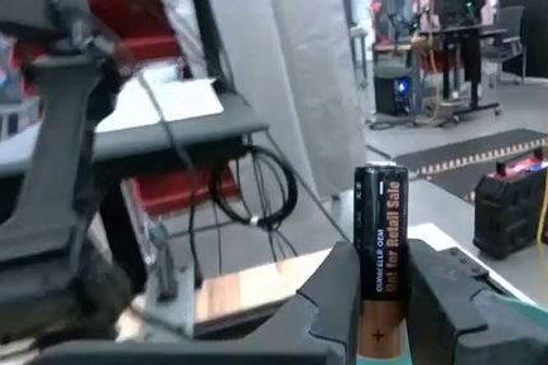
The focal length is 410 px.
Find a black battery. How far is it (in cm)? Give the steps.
Position in the image: (380, 177)
Edge pixels: (380, 163), (380, 299)
Size in the image = 299 - 163 = 136 px
Actual size ≈ 3.3 cm
Depth = focal length · actual size / size in the image = 410 · 3.3 / 136 = 9.9 cm
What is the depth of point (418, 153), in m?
3.470
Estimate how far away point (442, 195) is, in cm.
265.1
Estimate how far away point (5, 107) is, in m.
3.526
